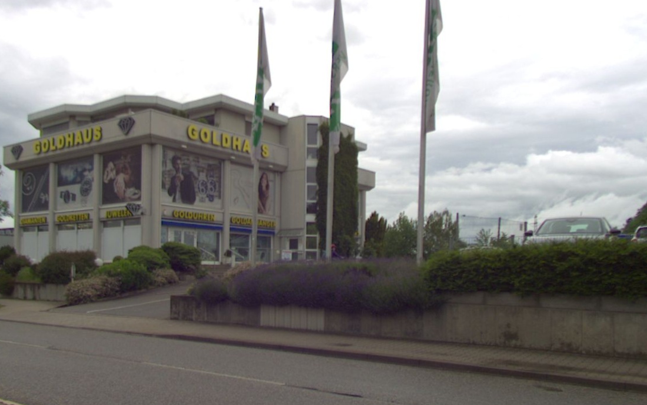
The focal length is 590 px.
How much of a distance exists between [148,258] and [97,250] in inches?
413

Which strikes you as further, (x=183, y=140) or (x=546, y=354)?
(x=183, y=140)

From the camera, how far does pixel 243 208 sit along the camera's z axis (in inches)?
1626

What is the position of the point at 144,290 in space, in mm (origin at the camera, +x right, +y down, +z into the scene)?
(-8215, 3896, 25985)

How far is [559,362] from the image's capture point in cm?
1004

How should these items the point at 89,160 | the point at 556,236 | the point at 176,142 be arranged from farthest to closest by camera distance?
1. the point at 89,160
2. the point at 176,142
3. the point at 556,236

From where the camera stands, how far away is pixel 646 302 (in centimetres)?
1059

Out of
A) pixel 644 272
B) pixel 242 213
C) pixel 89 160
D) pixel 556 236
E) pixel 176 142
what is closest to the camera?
pixel 644 272

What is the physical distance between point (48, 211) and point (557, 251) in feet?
121

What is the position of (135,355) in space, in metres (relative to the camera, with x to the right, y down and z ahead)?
(-3.40, 2.68, 10.11)

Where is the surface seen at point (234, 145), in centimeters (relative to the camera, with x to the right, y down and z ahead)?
(-601, -374, 3955)

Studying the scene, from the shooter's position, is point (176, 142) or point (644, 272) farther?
point (176, 142)

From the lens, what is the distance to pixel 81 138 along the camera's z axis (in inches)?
1464

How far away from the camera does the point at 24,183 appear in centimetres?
4219

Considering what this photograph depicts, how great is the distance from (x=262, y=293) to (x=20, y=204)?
115 feet

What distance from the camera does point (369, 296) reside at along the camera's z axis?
12975 millimetres

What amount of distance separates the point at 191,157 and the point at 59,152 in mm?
9637

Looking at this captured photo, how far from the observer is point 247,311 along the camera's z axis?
15107 mm

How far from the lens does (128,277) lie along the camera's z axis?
24734 millimetres

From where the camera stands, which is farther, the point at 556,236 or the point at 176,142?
the point at 176,142

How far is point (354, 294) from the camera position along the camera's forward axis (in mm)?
13174

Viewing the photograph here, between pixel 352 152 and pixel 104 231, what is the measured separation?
20593mm

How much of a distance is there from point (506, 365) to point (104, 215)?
31.7 metres
